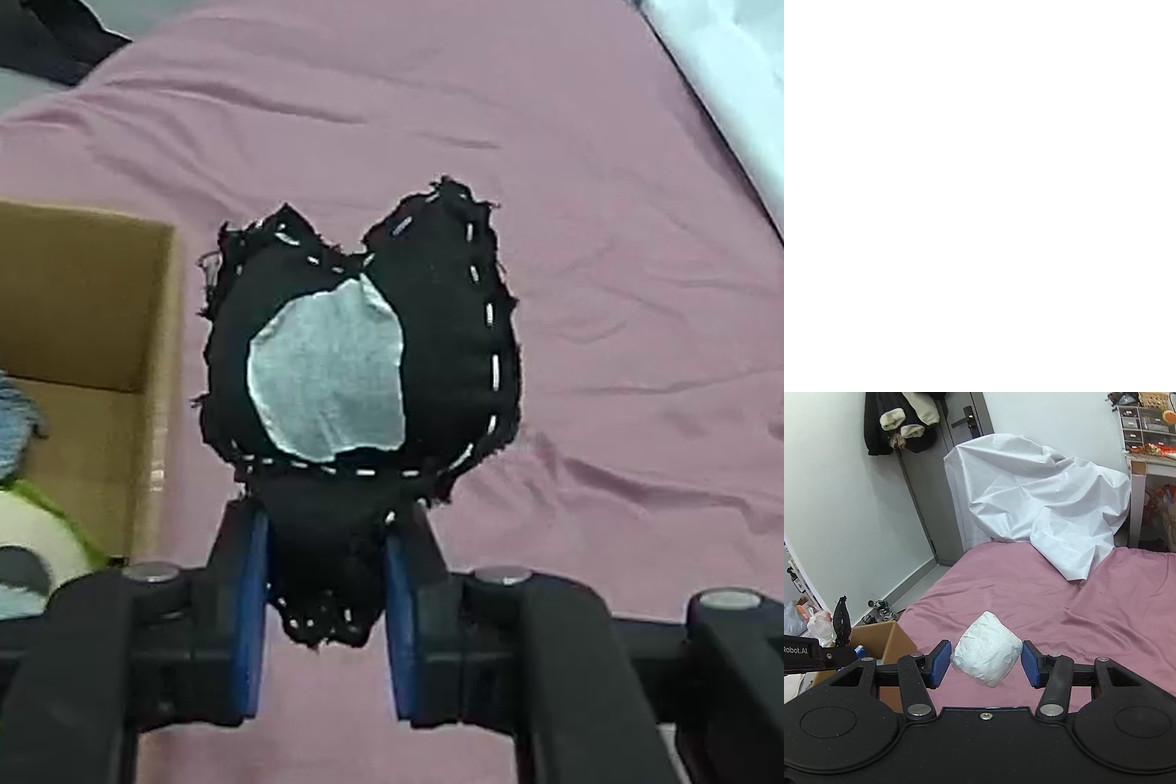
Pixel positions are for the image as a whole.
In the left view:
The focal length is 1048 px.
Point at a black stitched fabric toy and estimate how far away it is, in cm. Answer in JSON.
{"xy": [364, 361], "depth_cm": 14.6}
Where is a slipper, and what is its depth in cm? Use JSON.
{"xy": [34, 31], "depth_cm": 115.8}
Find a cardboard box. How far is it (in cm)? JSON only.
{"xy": [48, 255], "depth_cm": 32.2}
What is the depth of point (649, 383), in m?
0.435
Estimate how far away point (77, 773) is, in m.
0.066
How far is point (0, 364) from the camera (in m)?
0.361
